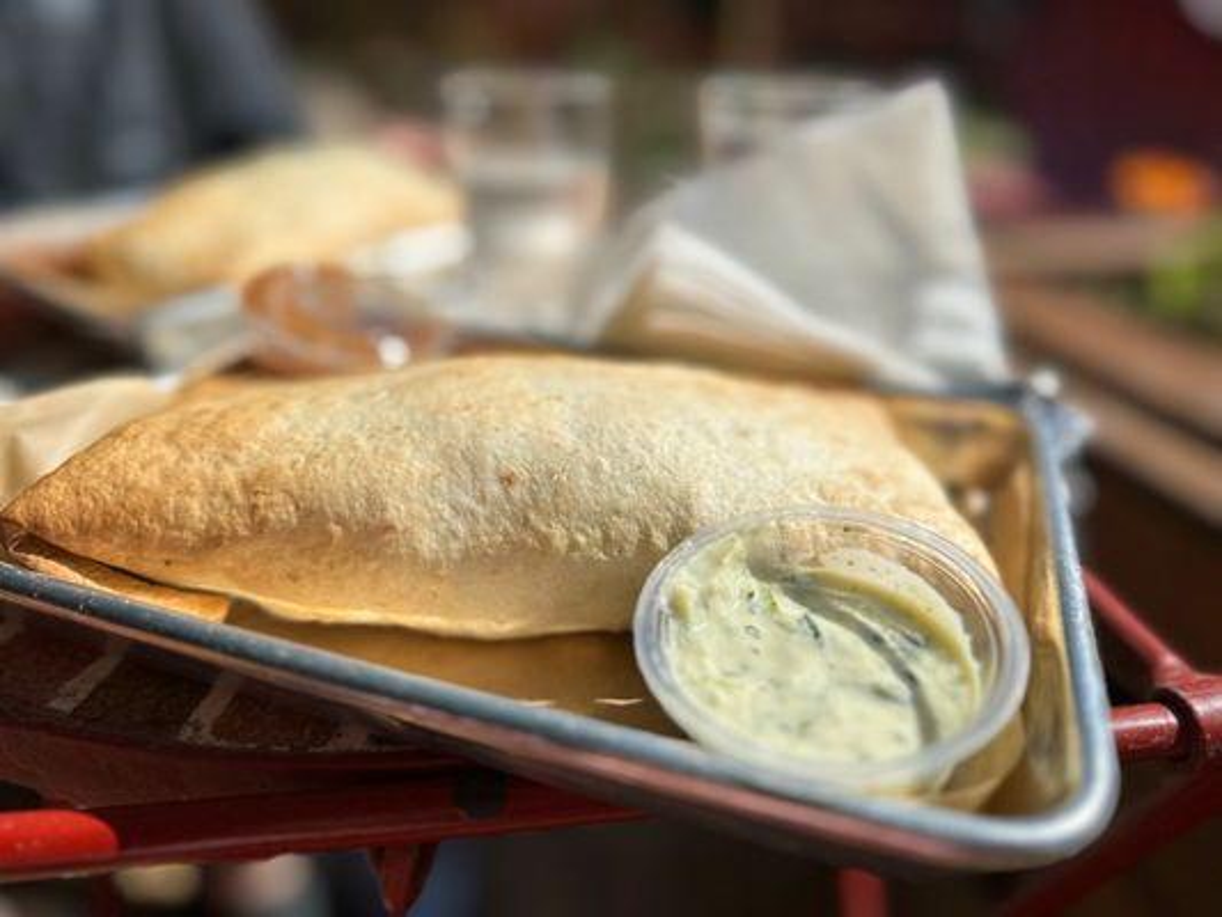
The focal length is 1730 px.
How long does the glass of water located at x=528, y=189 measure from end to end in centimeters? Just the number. 10.9
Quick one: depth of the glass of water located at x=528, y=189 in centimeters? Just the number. 72.4
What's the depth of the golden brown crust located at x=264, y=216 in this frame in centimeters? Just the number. 66.3
